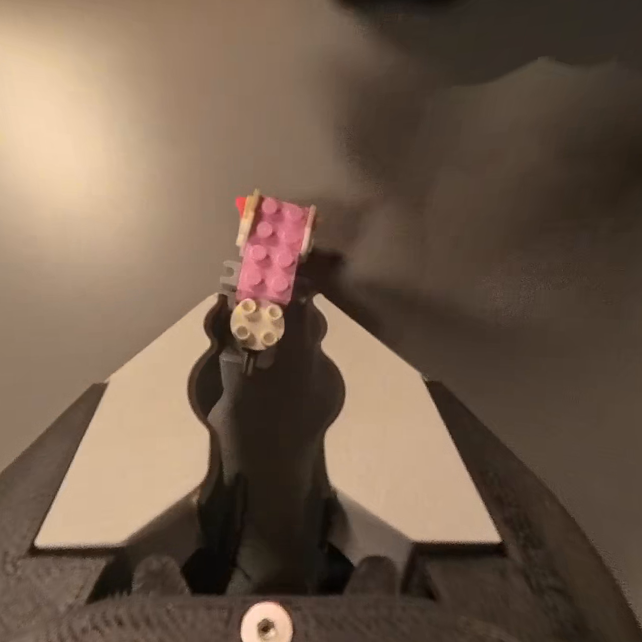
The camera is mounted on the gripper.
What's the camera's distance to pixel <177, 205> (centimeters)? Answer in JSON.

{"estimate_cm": 16.6}

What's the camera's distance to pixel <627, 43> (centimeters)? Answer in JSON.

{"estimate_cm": 20.5}

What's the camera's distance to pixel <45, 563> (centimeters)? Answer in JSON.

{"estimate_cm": 5.5}

